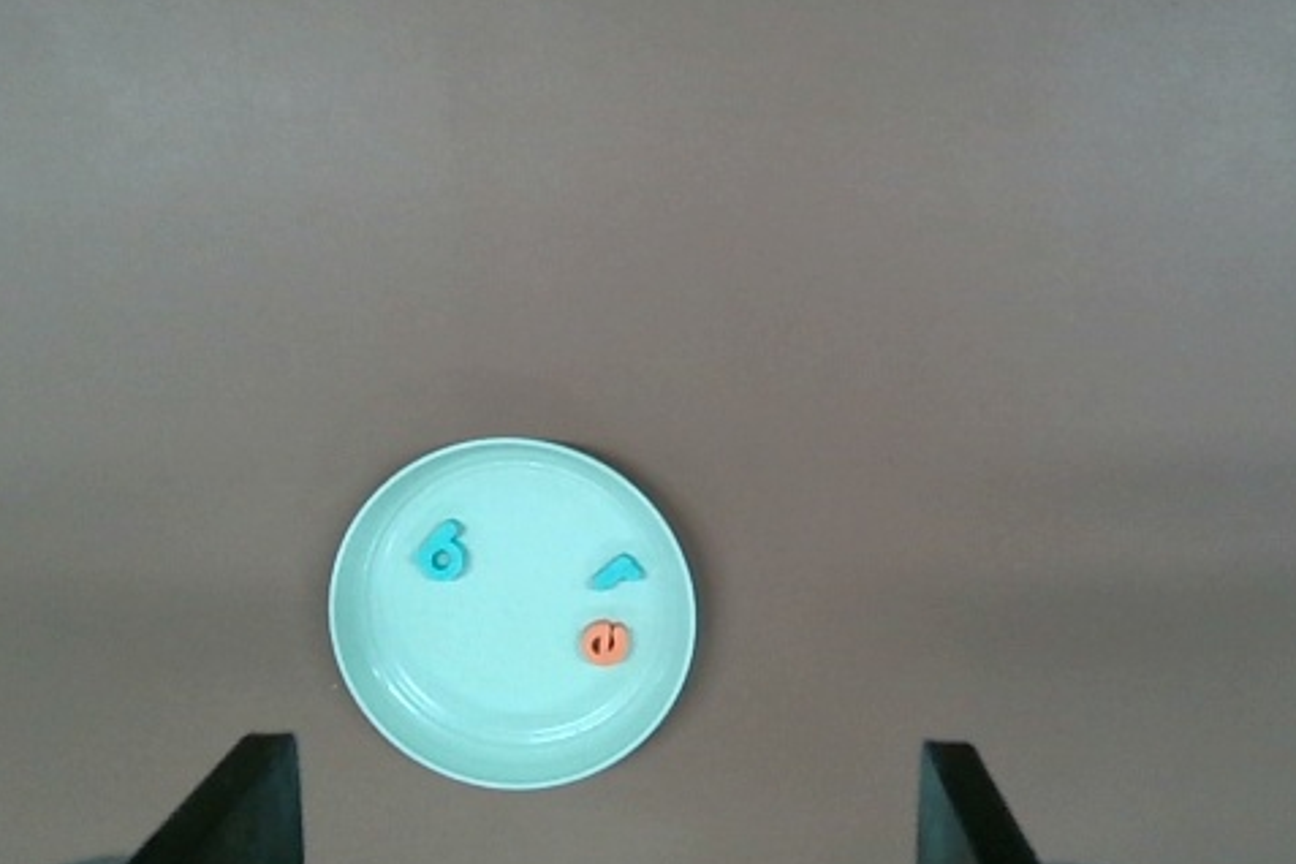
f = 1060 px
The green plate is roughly 0.198 m across.
